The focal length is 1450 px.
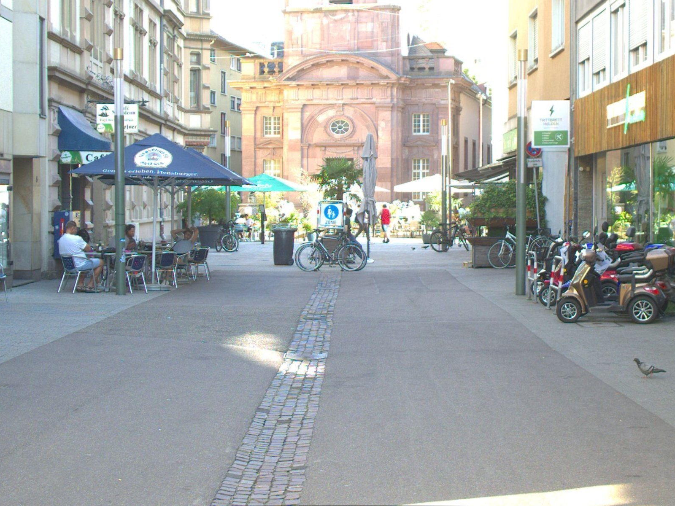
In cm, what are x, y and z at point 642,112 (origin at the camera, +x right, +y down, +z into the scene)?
(519, -238, 2463)

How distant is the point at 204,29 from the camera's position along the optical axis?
188 feet

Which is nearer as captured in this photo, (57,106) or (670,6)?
(670,6)

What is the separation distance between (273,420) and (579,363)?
5032 millimetres

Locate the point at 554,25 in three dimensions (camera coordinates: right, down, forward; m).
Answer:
(5.59, -5.83, 37.30)

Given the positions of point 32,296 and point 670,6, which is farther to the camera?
point 32,296

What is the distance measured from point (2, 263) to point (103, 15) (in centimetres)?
1110

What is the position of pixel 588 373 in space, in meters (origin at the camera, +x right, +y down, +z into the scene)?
(2.52, 1.20, 14.52)

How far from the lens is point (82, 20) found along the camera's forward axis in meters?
33.6

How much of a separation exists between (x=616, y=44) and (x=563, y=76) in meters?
7.80

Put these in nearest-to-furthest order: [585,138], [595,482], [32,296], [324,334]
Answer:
[595,482]
[324,334]
[32,296]
[585,138]

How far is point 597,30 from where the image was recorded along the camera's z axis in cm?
3025

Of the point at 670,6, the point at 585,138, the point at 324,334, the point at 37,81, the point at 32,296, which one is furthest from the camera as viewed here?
the point at 585,138

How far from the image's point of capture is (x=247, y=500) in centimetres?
814

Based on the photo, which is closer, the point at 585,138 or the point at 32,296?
the point at 32,296

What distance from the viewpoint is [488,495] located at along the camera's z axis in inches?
319

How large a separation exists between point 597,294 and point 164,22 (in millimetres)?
30418

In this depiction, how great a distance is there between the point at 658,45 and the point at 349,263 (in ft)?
46.4

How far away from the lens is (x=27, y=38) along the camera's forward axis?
28.0 meters

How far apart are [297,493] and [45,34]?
21411 mm

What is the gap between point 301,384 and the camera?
45.7 feet

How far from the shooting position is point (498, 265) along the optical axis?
123 feet

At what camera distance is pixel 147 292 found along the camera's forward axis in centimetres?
2713
